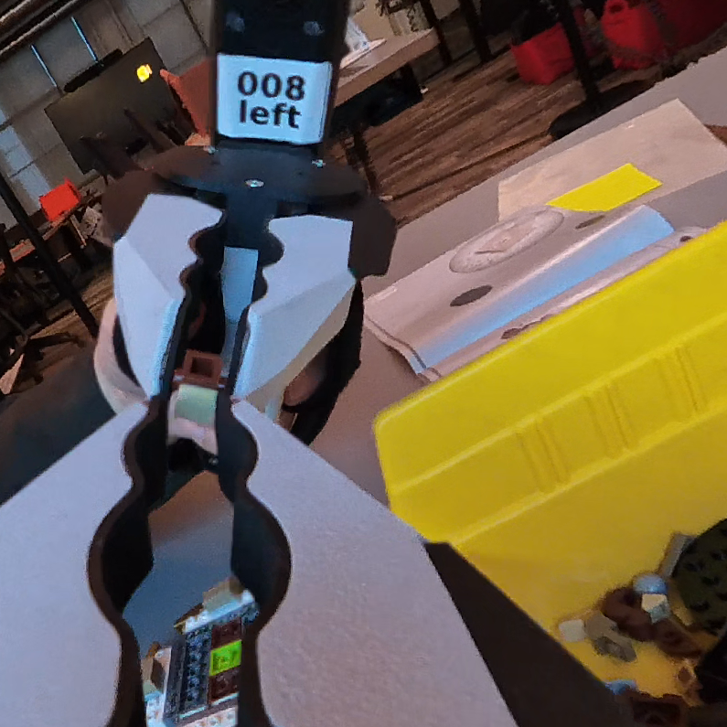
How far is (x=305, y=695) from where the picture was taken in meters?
0.071

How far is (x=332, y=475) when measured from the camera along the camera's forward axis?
10.8 cm

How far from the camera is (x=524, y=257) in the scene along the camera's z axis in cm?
59.2

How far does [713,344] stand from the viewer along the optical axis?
0.260 meters

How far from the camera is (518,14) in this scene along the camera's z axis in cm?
519.7

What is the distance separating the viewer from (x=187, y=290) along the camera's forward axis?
17.5 cm

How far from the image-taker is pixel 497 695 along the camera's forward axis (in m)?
0.076

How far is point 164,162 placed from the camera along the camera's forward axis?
10.01 inches
